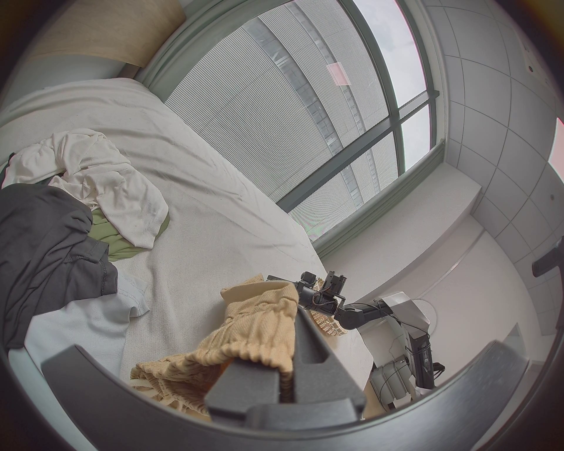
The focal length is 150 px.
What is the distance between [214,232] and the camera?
41.4 centimetres

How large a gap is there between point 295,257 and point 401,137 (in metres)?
1.923

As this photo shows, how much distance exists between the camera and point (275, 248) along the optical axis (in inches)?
27.97

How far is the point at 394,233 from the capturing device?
5.761ft

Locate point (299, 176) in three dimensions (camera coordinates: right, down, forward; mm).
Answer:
(167, -485, 1438)

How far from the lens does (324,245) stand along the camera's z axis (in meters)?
1.956

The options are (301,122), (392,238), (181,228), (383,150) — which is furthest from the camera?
(392,238)

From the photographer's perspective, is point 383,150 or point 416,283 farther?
point 416,283

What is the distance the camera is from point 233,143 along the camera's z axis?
1029 millimetres

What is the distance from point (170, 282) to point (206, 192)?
0.362m

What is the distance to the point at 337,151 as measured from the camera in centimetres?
137.5

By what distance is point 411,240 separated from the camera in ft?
5.216

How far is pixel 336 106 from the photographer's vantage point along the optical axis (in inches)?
41.56

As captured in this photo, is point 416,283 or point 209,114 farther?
point 416,283

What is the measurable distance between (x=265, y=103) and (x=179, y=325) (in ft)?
4.167

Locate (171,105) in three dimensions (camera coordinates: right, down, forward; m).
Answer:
(-0.714, -0.782, 0.683)

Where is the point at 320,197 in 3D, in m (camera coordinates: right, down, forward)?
(0.412, -0.297, 1.572)

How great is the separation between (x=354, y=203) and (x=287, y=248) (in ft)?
4.410

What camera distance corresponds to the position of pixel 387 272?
5.368 ft

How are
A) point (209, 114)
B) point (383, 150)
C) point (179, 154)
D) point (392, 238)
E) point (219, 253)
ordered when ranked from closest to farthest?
point (219, 253), point (179, 154), point (209, 114), point (383, 150), point (392, 238)

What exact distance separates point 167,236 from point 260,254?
338 mm

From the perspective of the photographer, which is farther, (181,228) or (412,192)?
(412,192)

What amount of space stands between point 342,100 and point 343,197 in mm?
1006
